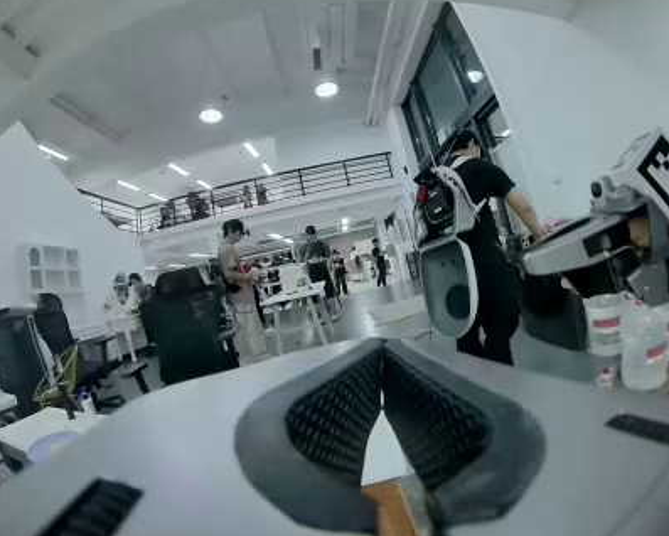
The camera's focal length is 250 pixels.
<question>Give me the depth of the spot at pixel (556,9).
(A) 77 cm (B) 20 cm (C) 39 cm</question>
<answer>A</answer>
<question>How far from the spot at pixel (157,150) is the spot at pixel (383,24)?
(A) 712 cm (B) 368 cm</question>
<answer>A</answer>
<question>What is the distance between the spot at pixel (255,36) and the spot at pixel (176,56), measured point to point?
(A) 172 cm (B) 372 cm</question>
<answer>A</answer>
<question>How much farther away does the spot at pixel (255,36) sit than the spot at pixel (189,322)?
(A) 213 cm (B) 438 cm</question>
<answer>A</answer>
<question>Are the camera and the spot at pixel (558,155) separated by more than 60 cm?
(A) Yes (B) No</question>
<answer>A</answer>
